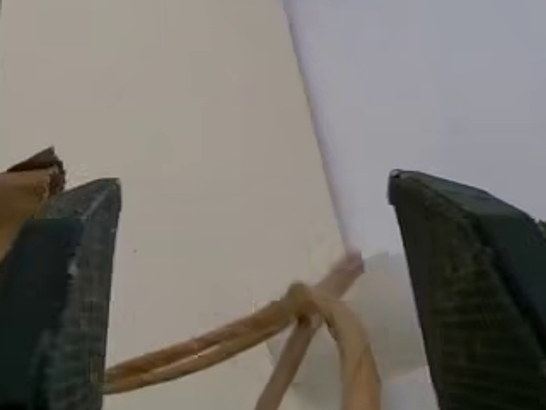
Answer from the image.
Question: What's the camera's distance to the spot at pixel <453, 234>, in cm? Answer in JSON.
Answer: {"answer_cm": 8.4}

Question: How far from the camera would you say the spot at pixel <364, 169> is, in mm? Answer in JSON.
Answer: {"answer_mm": 734}

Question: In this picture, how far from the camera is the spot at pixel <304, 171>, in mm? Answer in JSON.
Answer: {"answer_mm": 709}

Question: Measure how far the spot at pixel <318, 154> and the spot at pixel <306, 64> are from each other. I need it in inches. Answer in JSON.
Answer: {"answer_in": 4.8}

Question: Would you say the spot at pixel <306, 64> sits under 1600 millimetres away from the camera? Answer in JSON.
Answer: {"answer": true}

